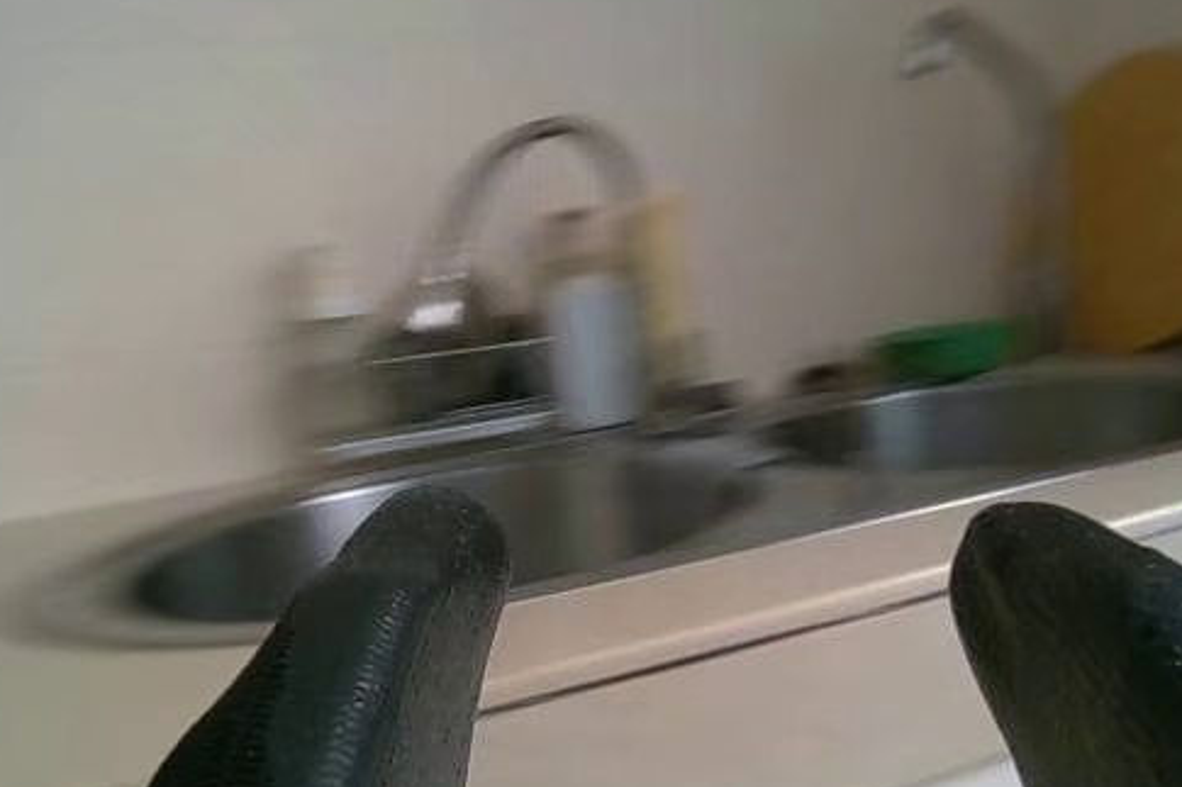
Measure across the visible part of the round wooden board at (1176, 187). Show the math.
Real size ≈ 25.6 cm
Edge pixels: (1175, 49), (1179, 337)
Apparent size = √((1179 - 1175)² + (337 - 49)²) = 288 px
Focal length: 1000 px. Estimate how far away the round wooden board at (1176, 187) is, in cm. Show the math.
Depth = focal length × real size / apparent size = 1000 × 25.6 / 288 = 88.9 cm
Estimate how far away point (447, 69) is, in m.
0.840
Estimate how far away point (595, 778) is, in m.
0.332
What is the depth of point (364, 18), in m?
0.821
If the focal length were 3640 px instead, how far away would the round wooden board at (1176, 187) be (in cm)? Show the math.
Depth = focal length × real size / apparent size = 3640 × 25.6 / 288 = 323.6 cm
